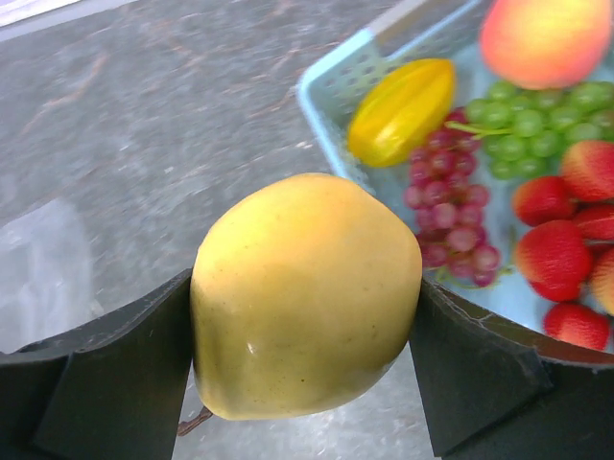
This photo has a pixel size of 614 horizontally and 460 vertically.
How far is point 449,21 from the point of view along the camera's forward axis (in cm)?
27.0

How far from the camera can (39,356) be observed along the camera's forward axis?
0.211 feet

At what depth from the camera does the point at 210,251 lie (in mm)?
114

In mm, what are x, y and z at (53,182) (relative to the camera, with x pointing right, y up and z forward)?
(-338, 65, 494)

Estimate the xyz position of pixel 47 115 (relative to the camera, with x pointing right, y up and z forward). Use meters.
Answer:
(-0.359, 0.160, 0.513)

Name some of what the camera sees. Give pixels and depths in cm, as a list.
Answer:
- yellow mango-like fruit (307, 298): 10.2 cm

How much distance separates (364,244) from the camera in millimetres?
109

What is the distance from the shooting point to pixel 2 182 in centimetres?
53.8

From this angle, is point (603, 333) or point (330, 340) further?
point (603, 333)

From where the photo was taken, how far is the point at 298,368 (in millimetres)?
104

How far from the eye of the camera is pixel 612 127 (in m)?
0.23

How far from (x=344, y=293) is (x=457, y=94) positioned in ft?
0.88

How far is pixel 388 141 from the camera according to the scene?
0.28 m

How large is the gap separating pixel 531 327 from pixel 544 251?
0.08 metres

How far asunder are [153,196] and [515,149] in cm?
36.1

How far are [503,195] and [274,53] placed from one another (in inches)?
10.23

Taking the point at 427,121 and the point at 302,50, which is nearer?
the point at 427,121

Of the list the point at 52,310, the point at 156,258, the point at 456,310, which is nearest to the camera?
the point at 456,310
